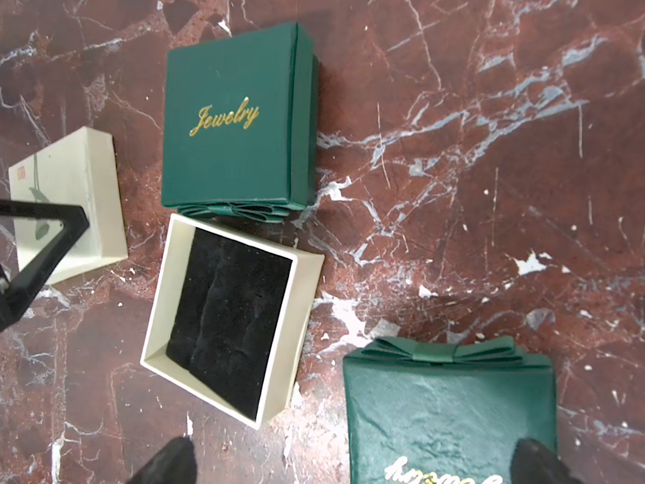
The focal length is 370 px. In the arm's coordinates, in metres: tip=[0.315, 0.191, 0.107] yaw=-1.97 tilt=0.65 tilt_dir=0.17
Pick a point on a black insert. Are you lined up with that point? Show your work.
Black insert: pixel (230, 323)
Spot straight below the gripper: (407, 385)
Offset right in the image: about -0.103 m
Offset up in the image: about 0.016 m
Image right, in the arm's axes = (cos(yaw), sin(yaw)) = (cos(-1.97), sin(-1.97)) = (-0.389, -0.921)
Image up, in the arm's axes = (-sin(yaw), cos(yaw)) = (0.921, -0.389)
Move = offset right * image right + offset up * image up = -0.103 * (-0.389, -0.921) + 0.016 * (0.921, -0.389) = (0.055, 0.089) m
New position = tip + move = (0.315, 0.191) + (0.055, 0.089) = (0.370, 0.280) m
Distance to move = sqrt(0.055^2 + 0.089^2) = 0.105 m
Lined up (within 0.02 m)? 0.105 >= 0.02, so no
